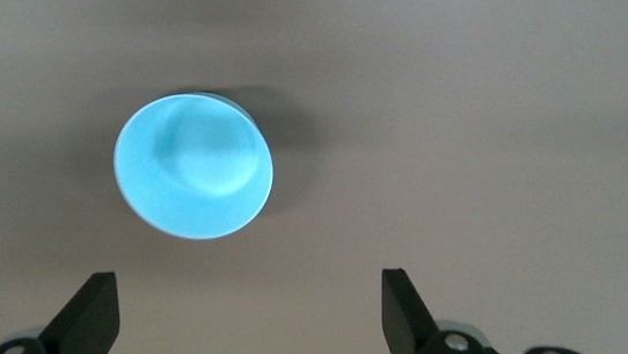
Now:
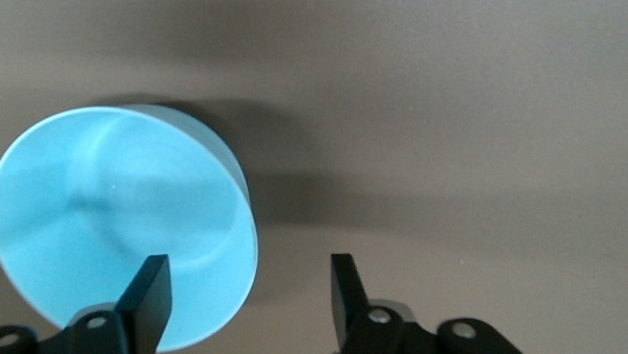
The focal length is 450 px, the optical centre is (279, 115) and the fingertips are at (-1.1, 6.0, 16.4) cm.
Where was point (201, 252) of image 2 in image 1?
[235, 181]
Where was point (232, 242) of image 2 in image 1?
[255, 173]
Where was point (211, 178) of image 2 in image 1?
[241, 132]
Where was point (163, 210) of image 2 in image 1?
[212, 156]
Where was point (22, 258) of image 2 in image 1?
[135, 194]
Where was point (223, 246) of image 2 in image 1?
[249, 176]
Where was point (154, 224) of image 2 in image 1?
[206, 166]
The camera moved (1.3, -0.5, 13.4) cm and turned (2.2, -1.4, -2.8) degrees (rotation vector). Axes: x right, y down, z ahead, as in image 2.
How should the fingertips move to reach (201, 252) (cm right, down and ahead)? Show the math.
In image 1: (235, 181)
Lens distortion: small
Without the rotation = (235, 181) rotated by (-2.2, 1.4, 2.8) degrees = (242, 197)
Disparity in y = 197 - 252 = -55 px
Pixels from centre = 197 - 115 = 82 px
Depth = (focal length · move down - pixels from centre · move ahead) / disparity = (450 · (-0.5) - 82 · 13.4) / (-55) = (-225 - 1098.8) / (-55) = -1323.8 / (-55) = 24.1 cm
Right of the camera = (x - centre x) · depth / focal length = (201 - 279) · 24.1 / 450 = -4.2 cm
Down from the camera = (y - centre y) · depth / focal length = (252 - 115) · 24.1 / 450 = 7.3 cm
Offset = (right, down, depth) - fingertips = (-4.2, 7.3, 24.1) - (-1.1, 6.0, 16.4) = (-3.1, 1.3, 7.7) cm
Between the fingers? no
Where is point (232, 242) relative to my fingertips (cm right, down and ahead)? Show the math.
In image 1: (255, 173)
Lens distortion: small
Without the rotation = (255, 173) rotated by (-2.2, 1.4, 2.8) degrees = (263, 190)
Disparity in y = 190 - 242 = -52 px
Pixels from centre = 190 - 115 = 75 px
Depth = (focal length · move down - pixels from centre · move ahead) / disparity = (450 · (-0.5) - 75 · 13.4) / (-52) = (-225 - 1005) / (-52) = -1230 / (-52) = 23.7 cm
Right of the camera = (x - centre x) · depth / focal length = (232 - 279) · 23.7 / 450 = -2.5 cm
Down from the camera = (y - centre y) · depth / focal length = (242 - 115) · 23.7 / 450 = 6.7 cm
Offset = (right, down, depth) - fingertips = (-2.5, 6.7, 23.7) - (-1.1, 6.0, 16.4) = (-1.4, 0.7, 7.3) cm
Between the fingers? no
